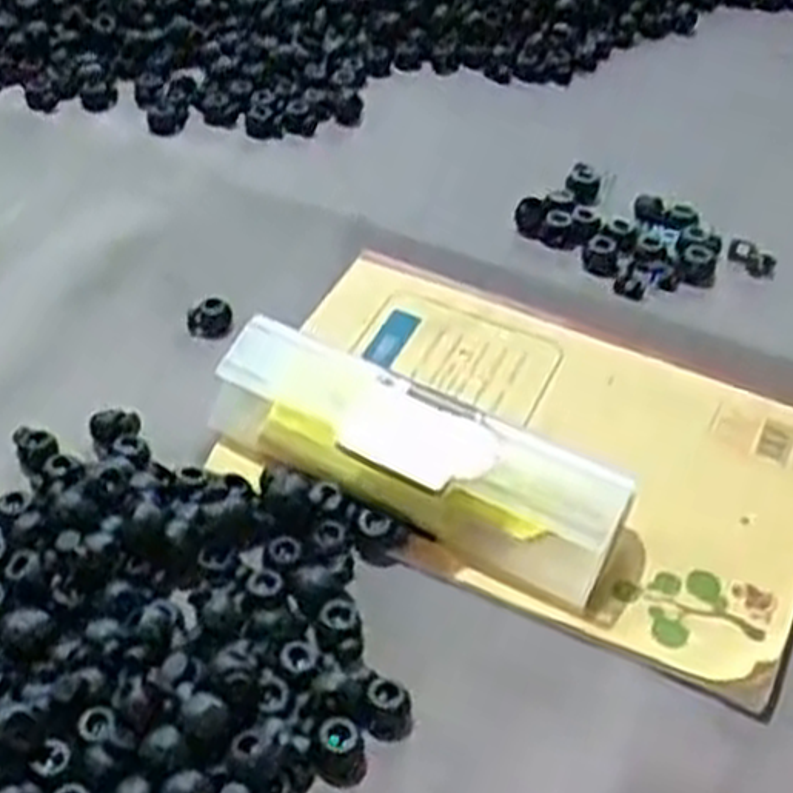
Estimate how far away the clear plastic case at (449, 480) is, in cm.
44.4
